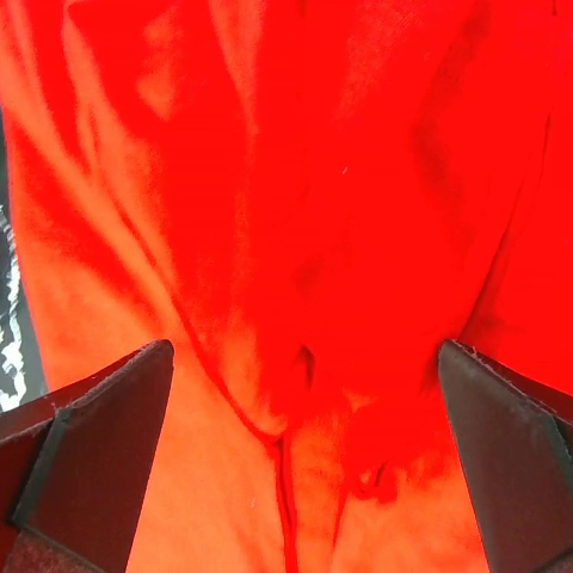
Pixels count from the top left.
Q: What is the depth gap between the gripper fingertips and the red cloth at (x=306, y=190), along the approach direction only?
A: That'd be 4 cm.
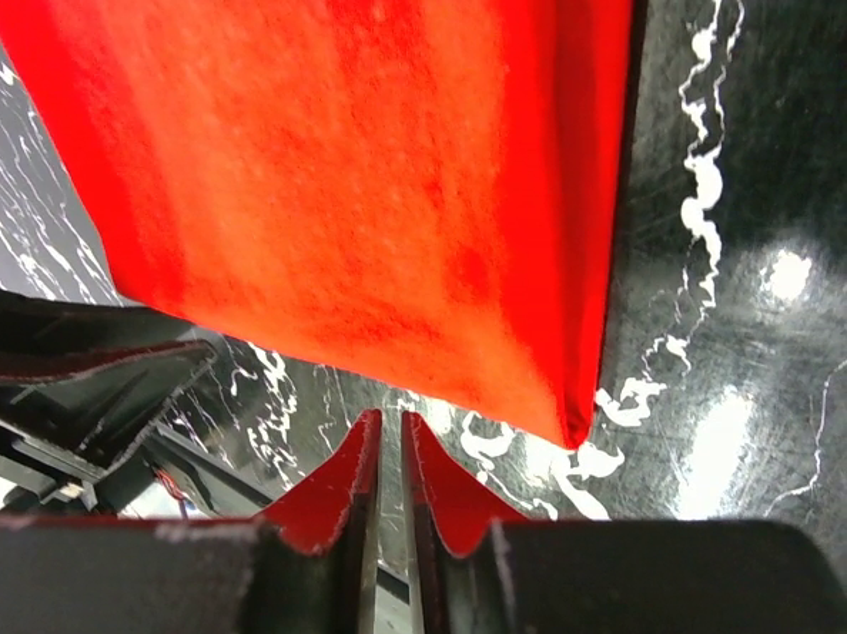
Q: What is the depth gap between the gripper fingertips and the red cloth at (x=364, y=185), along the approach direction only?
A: That'd be 6 cm.
